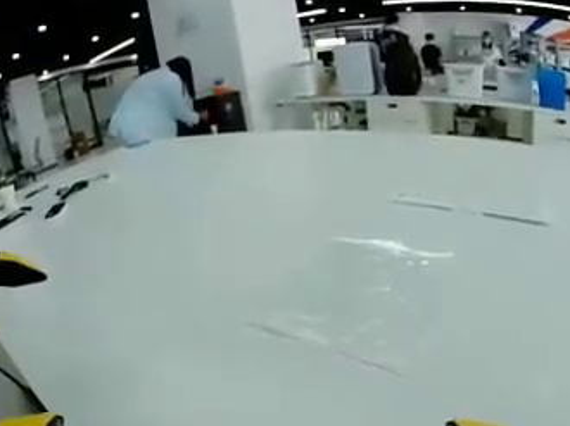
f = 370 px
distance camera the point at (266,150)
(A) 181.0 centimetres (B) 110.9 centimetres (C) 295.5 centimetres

(B)

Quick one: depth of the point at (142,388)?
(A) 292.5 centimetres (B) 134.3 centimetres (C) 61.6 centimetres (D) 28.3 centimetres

(D)

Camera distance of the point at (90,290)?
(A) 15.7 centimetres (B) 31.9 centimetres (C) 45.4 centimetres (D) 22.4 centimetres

(C)

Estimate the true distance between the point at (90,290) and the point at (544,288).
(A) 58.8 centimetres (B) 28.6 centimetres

(A)

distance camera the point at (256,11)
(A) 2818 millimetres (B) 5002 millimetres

(A)

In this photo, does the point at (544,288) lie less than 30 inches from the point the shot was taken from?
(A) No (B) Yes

(B)

